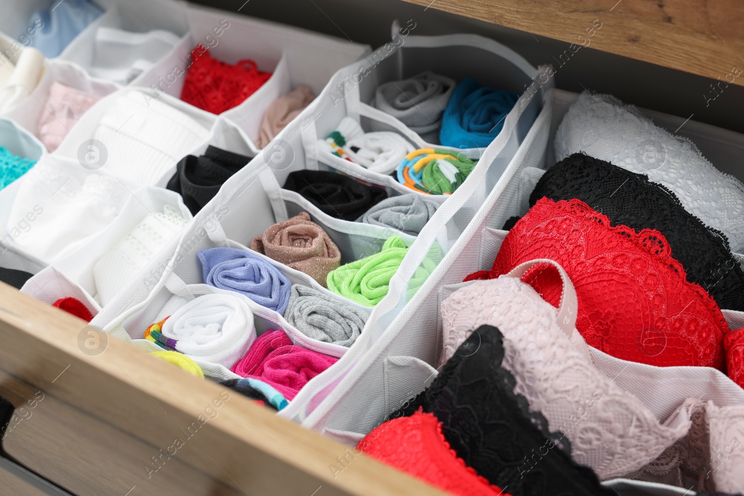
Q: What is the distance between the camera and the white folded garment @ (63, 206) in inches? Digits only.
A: 27.9
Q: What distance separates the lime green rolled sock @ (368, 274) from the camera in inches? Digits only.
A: 23.8
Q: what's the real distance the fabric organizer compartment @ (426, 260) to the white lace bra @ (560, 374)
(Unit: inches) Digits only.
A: 5.9
